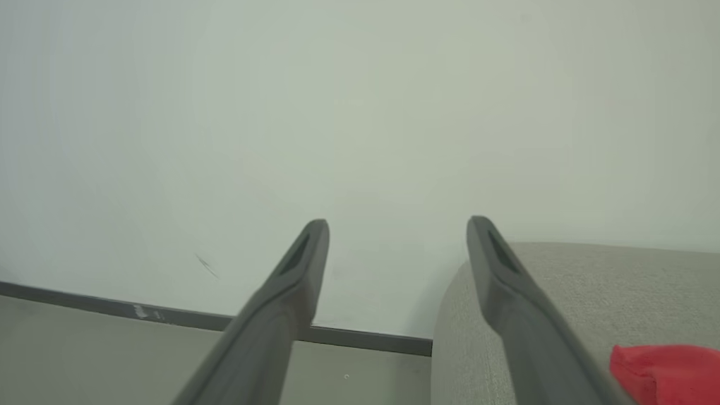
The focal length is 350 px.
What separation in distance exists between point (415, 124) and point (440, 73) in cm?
7.0

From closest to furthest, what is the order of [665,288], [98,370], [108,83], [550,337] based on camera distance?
1. [550,337]
2. [665,288]
3. [108,83]
4. [98,370]

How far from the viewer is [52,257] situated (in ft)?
2.483

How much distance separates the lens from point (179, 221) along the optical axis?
0.634m

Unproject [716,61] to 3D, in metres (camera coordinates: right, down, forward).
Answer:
(0.385, -0.155, 0.350)

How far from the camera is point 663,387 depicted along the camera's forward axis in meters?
0.168

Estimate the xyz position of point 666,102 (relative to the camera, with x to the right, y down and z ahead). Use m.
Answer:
(0.351, -0.115, 0.379)

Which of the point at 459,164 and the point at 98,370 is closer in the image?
the point at 459,164

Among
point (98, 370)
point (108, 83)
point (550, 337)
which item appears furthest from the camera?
point (98, 370)

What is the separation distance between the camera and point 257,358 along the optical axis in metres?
0.068

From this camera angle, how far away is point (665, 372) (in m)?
0.177

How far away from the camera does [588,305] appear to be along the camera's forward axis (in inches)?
12.17

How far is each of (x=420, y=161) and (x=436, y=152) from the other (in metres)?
0.026

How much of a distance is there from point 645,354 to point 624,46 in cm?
32.9

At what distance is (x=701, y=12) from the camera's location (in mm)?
335

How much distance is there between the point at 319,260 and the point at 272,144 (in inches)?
17.77

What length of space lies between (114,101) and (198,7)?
0.697 ft

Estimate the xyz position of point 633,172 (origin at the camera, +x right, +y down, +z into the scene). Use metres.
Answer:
(0.347, -0.038, 0.423)

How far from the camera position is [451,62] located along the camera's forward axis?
0.416m

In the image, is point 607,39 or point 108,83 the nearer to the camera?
point 607,39

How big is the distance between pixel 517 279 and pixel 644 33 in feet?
1.427

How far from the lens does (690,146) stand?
0.393 metres

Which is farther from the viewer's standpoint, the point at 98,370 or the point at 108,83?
the point at 98,370
